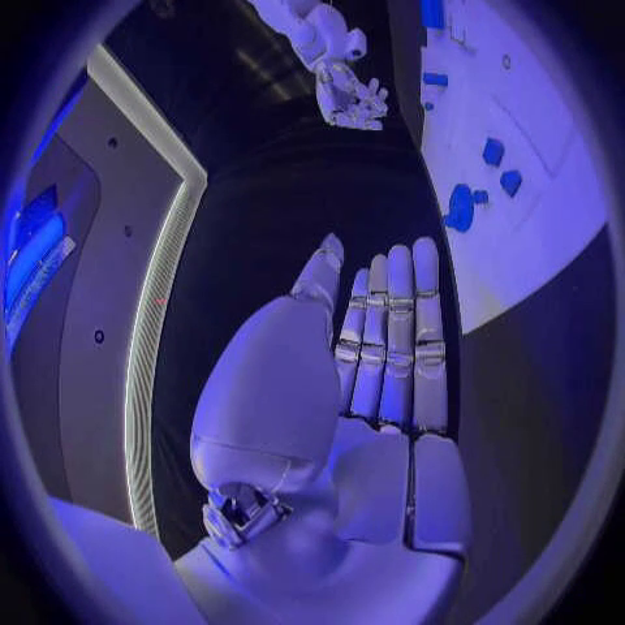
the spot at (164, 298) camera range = 1.005 metres
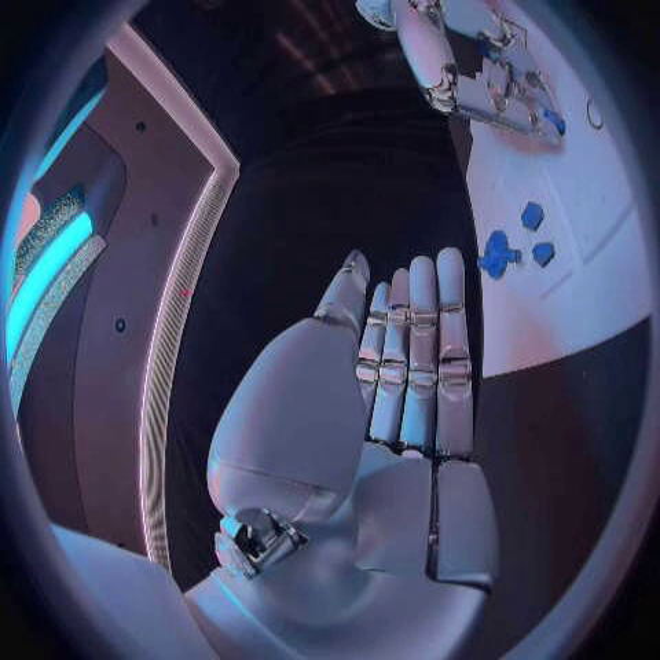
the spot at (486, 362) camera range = 0.238 metres
